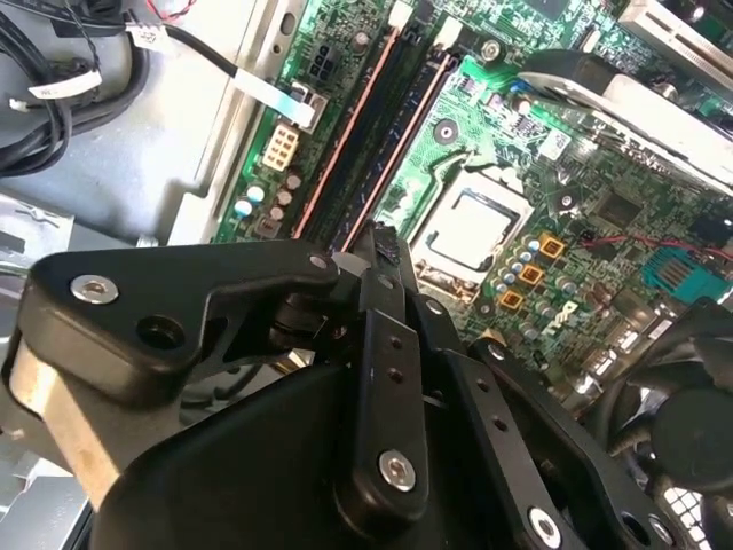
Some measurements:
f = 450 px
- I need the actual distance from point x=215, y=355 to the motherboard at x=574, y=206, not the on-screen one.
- 20.9 cm
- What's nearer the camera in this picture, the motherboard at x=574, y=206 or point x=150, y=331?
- point x=150, y=331
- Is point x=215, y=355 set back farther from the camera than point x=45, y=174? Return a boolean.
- false
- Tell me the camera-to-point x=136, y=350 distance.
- 6.4 cm
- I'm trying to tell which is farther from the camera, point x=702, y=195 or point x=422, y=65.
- point x=702, y=195
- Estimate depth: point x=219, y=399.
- 30.1 cm
